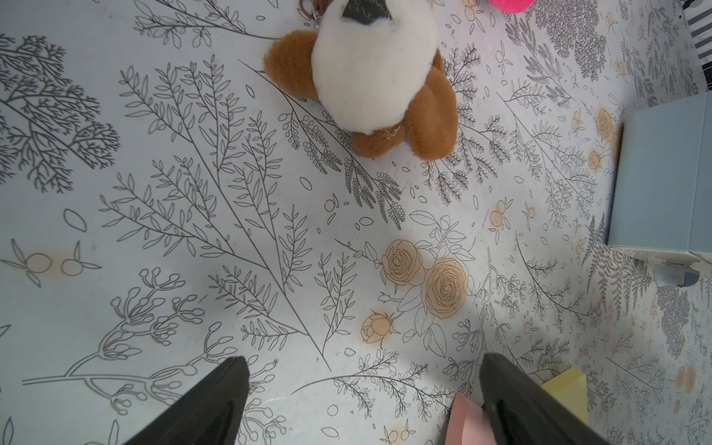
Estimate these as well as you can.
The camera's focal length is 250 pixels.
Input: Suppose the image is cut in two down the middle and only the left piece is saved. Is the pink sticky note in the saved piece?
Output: no
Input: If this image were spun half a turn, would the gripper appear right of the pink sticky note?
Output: yes
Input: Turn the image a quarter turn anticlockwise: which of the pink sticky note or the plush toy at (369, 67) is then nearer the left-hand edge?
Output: the plush toy
